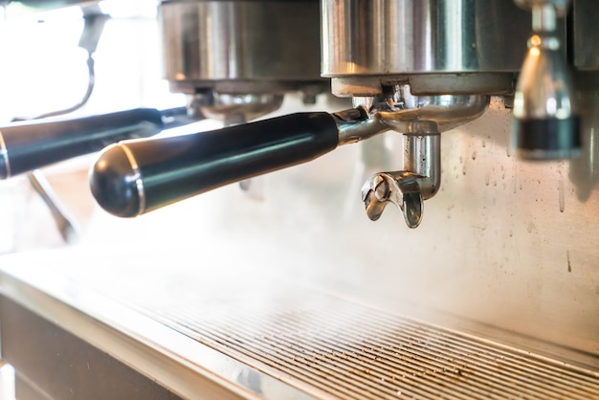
1. Depth of the black plastic grip at (205, 161) from the viewer?
49.8 cm.
